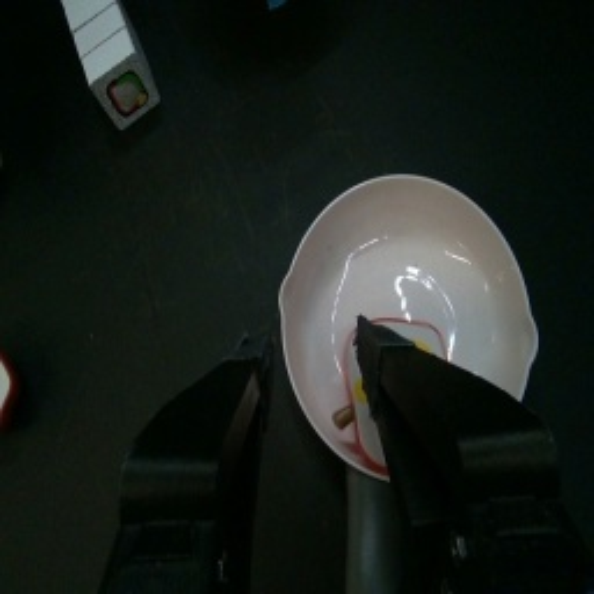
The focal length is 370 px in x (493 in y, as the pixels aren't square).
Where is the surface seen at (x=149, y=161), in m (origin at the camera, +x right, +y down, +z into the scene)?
(-0.107, -0.072, 0.261)

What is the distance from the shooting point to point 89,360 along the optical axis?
224mm

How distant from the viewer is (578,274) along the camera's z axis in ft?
0.619

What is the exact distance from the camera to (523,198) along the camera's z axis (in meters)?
0.206

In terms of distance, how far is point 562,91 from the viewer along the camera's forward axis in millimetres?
221

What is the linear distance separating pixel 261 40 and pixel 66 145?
163 mm

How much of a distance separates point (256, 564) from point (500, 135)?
227mm

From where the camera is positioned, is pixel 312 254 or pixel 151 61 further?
pixel 151 61

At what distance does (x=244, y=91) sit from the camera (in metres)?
0.264

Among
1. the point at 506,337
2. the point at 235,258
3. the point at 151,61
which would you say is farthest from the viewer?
the point at 151,61

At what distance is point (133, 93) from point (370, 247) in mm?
192

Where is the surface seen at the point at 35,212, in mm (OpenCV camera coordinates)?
(-194, -46, 266)

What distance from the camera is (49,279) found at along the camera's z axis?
0.246 m

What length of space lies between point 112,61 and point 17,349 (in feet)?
0.513

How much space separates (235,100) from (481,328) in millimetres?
198

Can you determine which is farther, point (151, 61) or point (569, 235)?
point (151, 61)

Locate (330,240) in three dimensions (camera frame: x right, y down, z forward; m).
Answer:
(0.017, -0.023, 0.201)

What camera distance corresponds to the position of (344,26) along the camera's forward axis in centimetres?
26.6

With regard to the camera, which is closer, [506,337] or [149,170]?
[506,337]

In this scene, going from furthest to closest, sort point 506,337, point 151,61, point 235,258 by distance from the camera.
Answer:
point 151,61
point 235,258
point 506,337

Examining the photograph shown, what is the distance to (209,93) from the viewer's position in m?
0.269

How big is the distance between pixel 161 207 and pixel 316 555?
18.7 centimetres

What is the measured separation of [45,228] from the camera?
0.260 m
